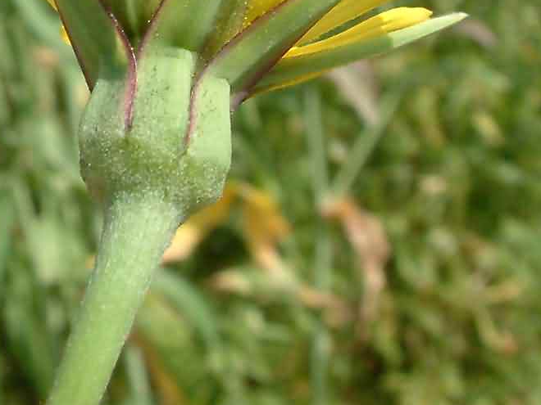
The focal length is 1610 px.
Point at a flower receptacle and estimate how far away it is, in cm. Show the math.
Position in the image: (156, 134)
Edge pixels: (111, 203), (194, 54)
Span in pixels = √((194 − 111)² + (203 − 54)²) = 171 px
Physical span ≈ 1.4 cm
Depth = focal length × physical span / span in pixels = 1610 × 1.4 / 171 = 13.2 cm
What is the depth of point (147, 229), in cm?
12.5
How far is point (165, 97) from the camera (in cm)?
12.9
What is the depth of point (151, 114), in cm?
12.9
